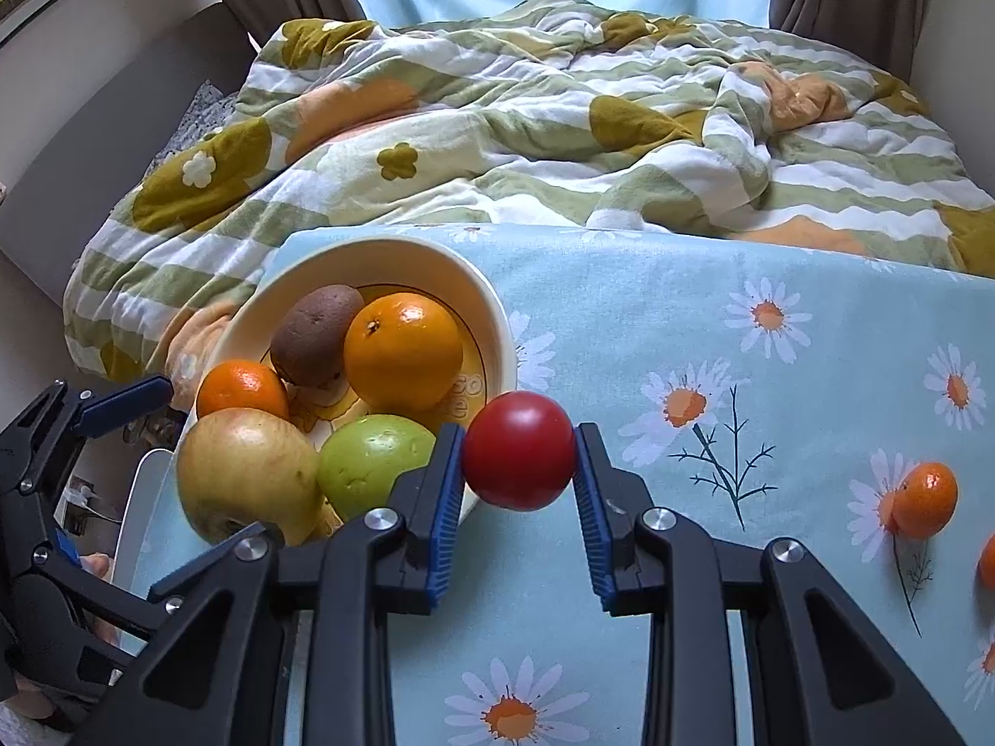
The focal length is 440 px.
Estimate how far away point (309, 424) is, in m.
0.224
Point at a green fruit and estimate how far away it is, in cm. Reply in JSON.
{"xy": [366, 452], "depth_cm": 15.5}
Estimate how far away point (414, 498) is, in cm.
8.7
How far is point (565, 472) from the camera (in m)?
0.109
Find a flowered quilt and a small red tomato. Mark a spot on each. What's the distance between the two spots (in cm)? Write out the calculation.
Flowered quilt: pixel (551, 110), depth ≈ 59.5 cm
Small red tomato: pixel (520, 449), depth ≈ 10.5 cm
Offset across the image ≈ 36.1 cm
Depth offset = 59.5 - 10.5 = 49.0 cm
Straight-line distance = sqrt(offset across the image^2 + depth offset^2) = sqrt(36.1^2 + 49.0^2) = 60.9 cm
